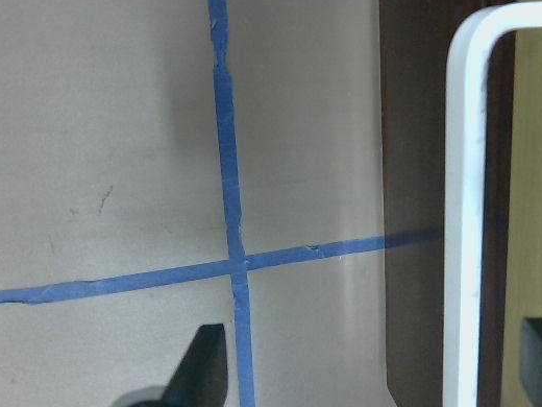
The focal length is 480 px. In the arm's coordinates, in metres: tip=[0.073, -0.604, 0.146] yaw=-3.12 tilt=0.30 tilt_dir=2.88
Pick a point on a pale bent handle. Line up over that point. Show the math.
Pale bent handle: pixel (465, 220)
Spot straight below the gripper: (283, 206)
Error right in the image ≈ 0.031 m
Error up in the image ≈ 0.037 m (as if seen from straight overhead; perspective puts the point's pixel below the landing spot)
Image right, in the arm's axes = (cos(yaw), sin(yaw)) = (cos(-3.12), sin(-3.12)) = (-1.000, -0.022)
Image up, in the arm's axes = (-sin(yaw), cos(yaw)) = (0.022, -1.000)
Move = error right × image right + error up × image up = 0.031 × (-1.000, -0.022) + 0.037 × (0.022, -1.000) = (-0.030, -0.038) m
Goal = tip + move = (0.073, -0.604) + (-0.030, -0.038) = (0.043, -0.642) m
Distance to move = √((-0.030)² + (-0.038)²) = 0.048 m
Lined up before the move (within 0.02 m)? 0.048 ≥ 0.02, so no
